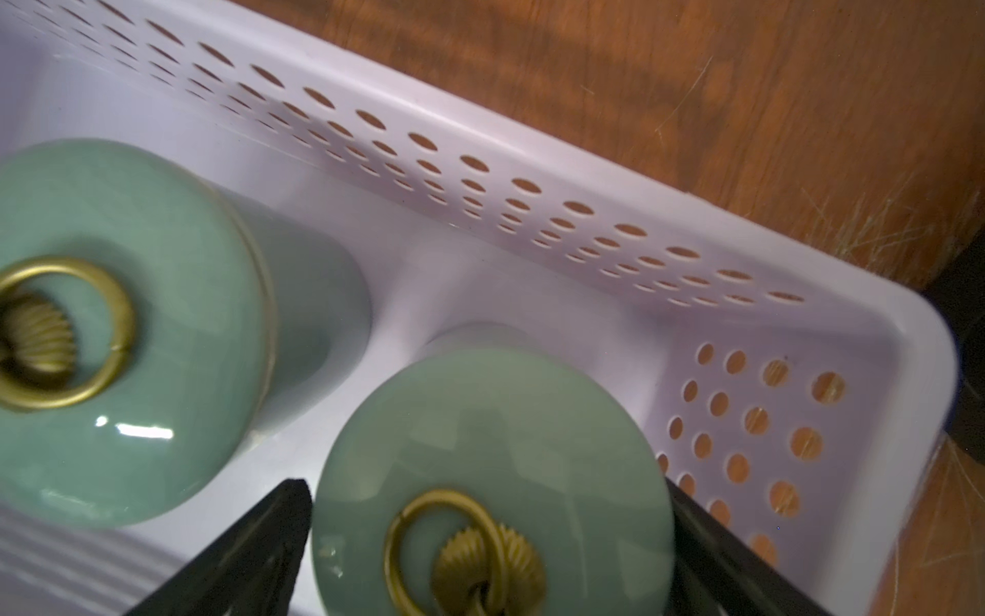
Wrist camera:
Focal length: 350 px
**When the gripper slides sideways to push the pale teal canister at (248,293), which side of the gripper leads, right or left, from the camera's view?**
Left.

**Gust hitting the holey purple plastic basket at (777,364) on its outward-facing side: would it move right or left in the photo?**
Left.

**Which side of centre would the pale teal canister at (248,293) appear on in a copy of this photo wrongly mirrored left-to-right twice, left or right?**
Left.

